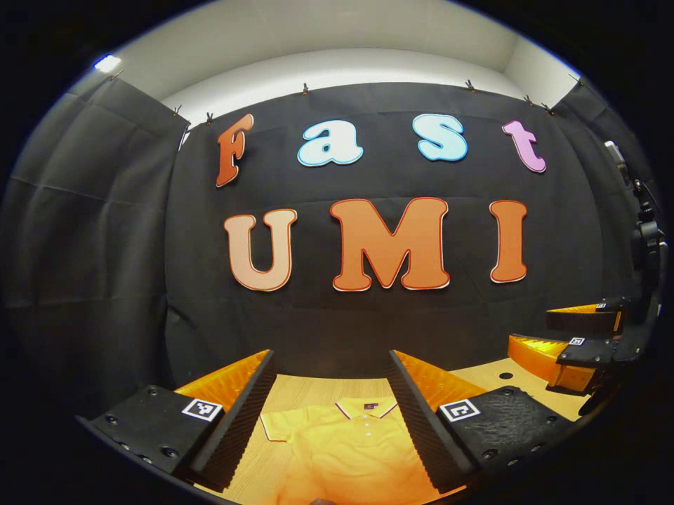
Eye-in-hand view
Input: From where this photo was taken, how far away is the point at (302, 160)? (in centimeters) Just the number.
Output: 77.0
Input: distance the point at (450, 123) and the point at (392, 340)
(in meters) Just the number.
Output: 0.966
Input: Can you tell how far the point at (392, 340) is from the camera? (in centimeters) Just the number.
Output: 70.2
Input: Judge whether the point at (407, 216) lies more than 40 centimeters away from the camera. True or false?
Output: True
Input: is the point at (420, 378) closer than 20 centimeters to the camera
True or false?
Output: True
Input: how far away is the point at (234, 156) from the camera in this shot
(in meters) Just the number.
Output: 0.849
